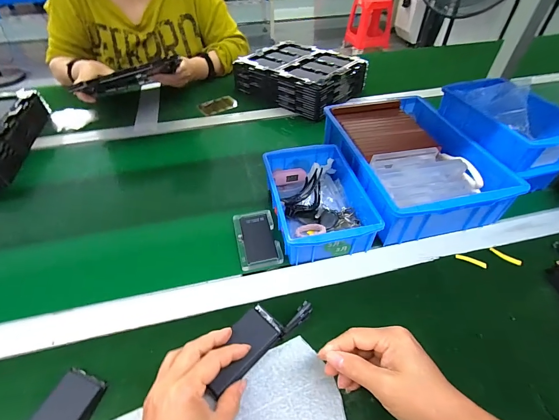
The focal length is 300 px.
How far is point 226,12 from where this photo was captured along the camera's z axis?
87.6 cm

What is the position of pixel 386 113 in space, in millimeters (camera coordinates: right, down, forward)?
(202, -182, 564)

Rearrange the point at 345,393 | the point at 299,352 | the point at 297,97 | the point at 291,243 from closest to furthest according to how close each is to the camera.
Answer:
1. the point at 345,393
2. the point at 299,352
3. the point at 291,243
4. the point at 297,97

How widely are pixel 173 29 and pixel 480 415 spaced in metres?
1.041

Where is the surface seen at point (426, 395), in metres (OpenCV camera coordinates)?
(0.118, 0.148, 0.239)

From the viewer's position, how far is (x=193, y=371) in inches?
10.25

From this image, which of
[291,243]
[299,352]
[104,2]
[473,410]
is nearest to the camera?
[473,410]

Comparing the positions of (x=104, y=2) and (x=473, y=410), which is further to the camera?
(x=104, y=2)

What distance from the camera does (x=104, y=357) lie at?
1.121ft

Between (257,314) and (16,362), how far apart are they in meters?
0.279

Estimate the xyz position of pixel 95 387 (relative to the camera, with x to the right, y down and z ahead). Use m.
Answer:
(-0.189, 0.182, 0.306)

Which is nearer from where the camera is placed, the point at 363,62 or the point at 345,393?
the point at 345,393

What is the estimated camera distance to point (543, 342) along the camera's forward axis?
0.382m

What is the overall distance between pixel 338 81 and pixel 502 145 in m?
0.363

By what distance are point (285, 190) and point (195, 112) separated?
14.62 inches

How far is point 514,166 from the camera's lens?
1.501ft

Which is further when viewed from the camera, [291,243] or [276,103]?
[276,103]

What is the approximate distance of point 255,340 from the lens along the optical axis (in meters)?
0.324

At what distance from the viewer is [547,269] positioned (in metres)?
0.420

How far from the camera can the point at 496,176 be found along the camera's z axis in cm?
45.3

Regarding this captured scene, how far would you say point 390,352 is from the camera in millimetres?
262

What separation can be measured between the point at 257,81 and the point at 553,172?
24.64 inches

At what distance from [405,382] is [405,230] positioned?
0.745 feet
